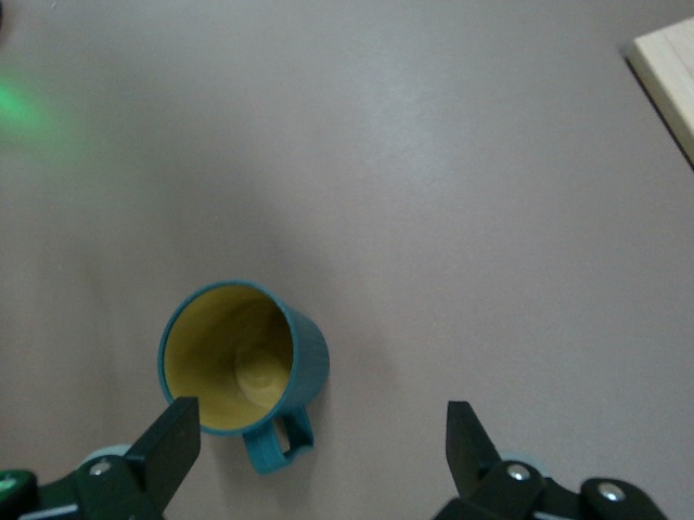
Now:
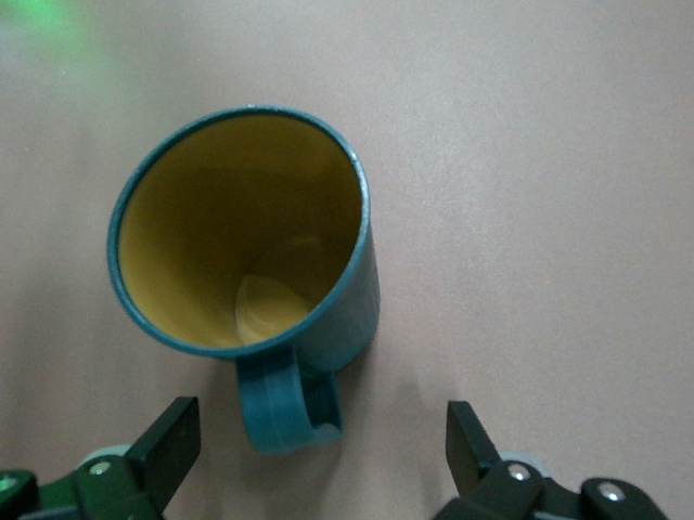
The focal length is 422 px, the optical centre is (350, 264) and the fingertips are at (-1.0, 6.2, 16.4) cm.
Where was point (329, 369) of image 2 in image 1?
[301, 403]
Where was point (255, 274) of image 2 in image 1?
[244, 346]
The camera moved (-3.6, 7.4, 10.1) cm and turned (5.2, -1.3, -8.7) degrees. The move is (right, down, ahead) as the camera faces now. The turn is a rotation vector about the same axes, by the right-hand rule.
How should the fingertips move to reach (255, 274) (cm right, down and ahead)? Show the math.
Same point in image 1: (244, 346)
Lens distortion: small
Without the rotation = (244, 346) rotated by (-5.2, 1.3, 8.7) degrees = (238, 369)
Shift in y = 369 - 274 = 95 px
Pixels from centre = 369 - 264 = 105 px
Depth = (focal length * move down - pixels from centre * move ahead) / shift = (422 * 7.4 - 105 * 10.1) / 95 = (3122.8 - 1060.5) / 95 = 2062.3 / 95 = 21.7 cm
Right of the camera = (x - centre x) * depth / focal length = (255 - 350) * 21.7 / 422 = -4.9 cm
Down from the camera = (y - centre y) * depth / focal length = (274 - 264) * 21.7 / 422 = 0.5 cm
Offset = (right, down, depth) - fingertips = (-4.9, 0.5, 21.7) - (-1.0, 6.2, 16.4) = (-3.9, -5.7, 5.3) cm
Would closing now pinch that exact spot? no
